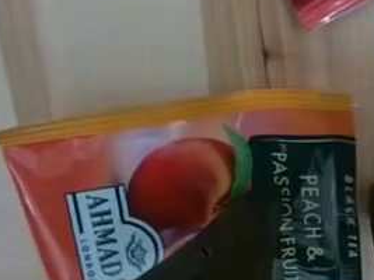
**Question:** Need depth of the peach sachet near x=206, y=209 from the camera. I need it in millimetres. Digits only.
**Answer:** 87

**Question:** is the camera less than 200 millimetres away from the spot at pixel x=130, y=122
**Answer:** Yep.

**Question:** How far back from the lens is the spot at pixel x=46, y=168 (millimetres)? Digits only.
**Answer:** 88

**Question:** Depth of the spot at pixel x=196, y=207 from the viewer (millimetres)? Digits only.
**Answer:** 87

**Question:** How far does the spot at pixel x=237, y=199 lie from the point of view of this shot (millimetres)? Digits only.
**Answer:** 91

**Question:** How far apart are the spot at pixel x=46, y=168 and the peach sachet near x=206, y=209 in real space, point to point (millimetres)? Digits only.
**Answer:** 30

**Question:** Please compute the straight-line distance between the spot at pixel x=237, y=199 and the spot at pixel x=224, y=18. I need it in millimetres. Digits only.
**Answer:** 36

